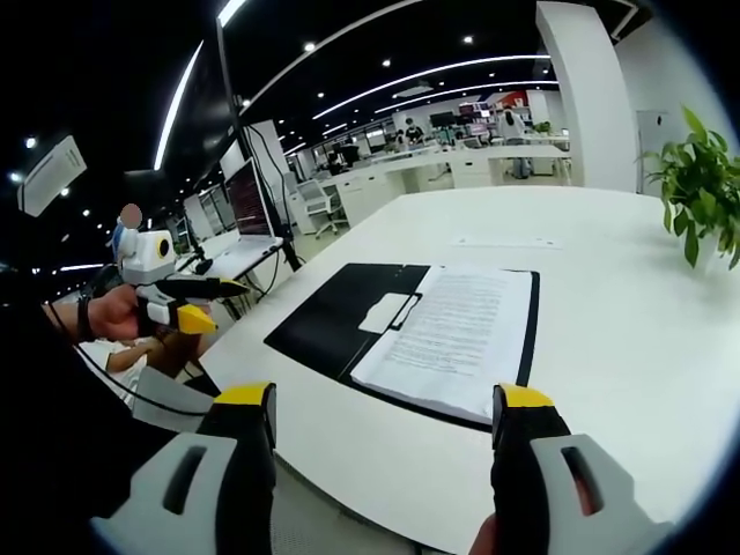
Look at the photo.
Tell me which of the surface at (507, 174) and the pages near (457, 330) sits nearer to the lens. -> The pages near (457, 330)
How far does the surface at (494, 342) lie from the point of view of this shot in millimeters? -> 300 mm
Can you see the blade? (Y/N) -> N
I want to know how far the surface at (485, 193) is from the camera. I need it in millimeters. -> 907 mm
